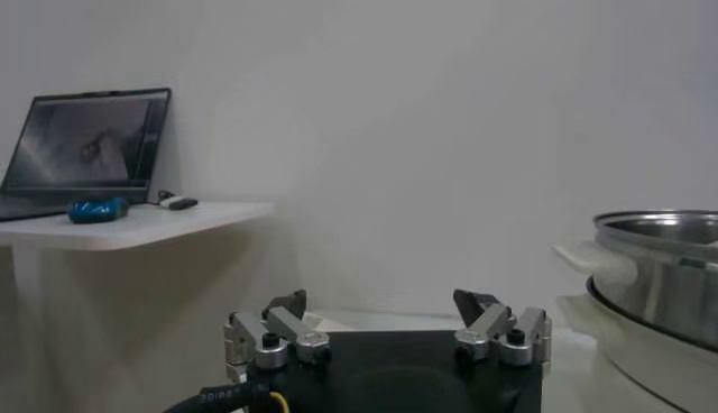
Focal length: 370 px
In this photo, of the surface at (213, 241) and the surface at (38, 303), the more distant one is the surface at (38, 303).
The 3D distance between the surface at (48, 89) and the surface at (76, 255) comes to 15.0 inches.
The distance separating the surface at (213, 241) and the surface at (38, 303) is roughly 20.4 inches.
The distance of the surface at (275, 25) from the surface at (657, 83) is about 25.5 inches.
The surface at (99, 387) lies at roughly 34.2 inches from the camera.
The z-distance from the camera to the surface at (76, 255) is 33.2 inches.
Measured from the camera, the surface at (48, 89) is 32.4 inches away.
The camera is separated from the surface at (275, 25) by 27.1 inches.
